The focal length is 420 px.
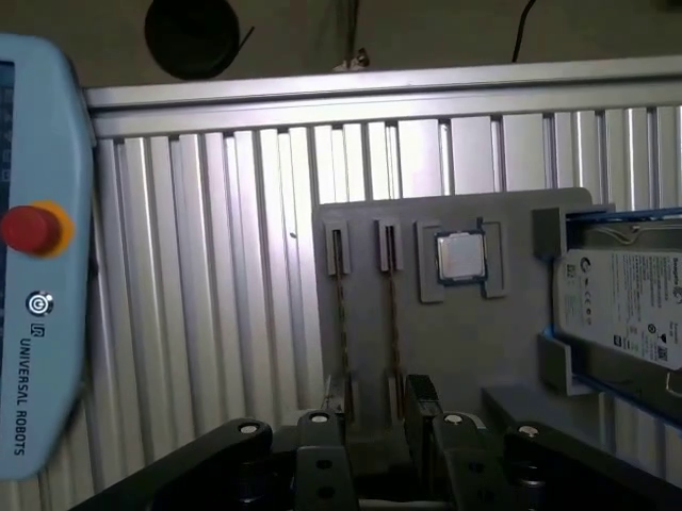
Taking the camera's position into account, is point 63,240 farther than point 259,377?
No

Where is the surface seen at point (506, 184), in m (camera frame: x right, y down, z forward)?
(0.123, -0.056, 0.313)

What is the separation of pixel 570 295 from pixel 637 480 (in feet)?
0.723

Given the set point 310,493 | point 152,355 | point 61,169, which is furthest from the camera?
point 152,355

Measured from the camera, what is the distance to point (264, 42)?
1.082 m

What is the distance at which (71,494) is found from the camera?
0.316 metres

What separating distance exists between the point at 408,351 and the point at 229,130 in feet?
0.687

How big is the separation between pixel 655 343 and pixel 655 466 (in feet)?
0.615

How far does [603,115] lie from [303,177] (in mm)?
232

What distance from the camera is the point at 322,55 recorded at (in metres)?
1.083

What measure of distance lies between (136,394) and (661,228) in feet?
1.150

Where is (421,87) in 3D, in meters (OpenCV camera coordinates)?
(0.059, -0.127, 0.309)

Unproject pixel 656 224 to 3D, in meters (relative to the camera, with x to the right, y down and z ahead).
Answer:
(0.159, -0.018, 0.210)

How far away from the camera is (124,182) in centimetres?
31.0

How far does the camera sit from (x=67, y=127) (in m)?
0.272

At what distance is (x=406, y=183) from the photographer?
311 millimetres

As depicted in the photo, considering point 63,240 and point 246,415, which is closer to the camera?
point 63,240

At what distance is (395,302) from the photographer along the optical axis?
0.307 meters

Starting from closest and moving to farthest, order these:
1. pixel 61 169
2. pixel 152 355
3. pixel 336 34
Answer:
pixel 61 169 < pixel 152 355 < pixel 336 34

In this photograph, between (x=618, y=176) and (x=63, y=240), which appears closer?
(x=63, y=240)

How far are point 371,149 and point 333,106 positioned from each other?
42 mm

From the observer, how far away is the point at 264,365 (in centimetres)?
31.6

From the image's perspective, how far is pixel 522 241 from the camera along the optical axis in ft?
1.013
